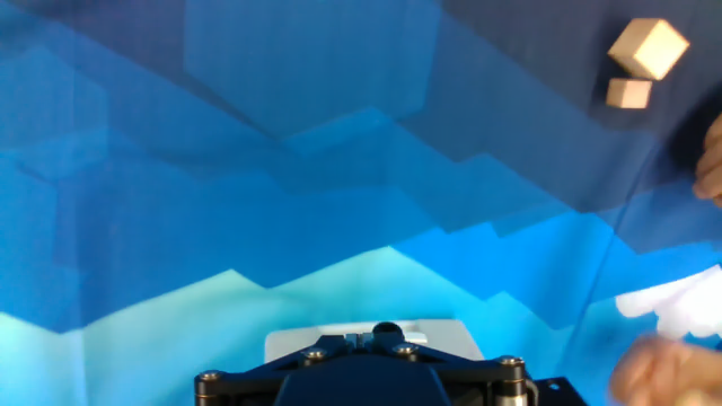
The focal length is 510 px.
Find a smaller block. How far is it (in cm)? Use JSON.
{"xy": [627, 94], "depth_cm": 37.7}
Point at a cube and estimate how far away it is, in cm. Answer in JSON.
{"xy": [650, 45], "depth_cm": 35.5}
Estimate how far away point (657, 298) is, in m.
0.470
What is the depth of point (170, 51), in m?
0.338
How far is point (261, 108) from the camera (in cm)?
35.9
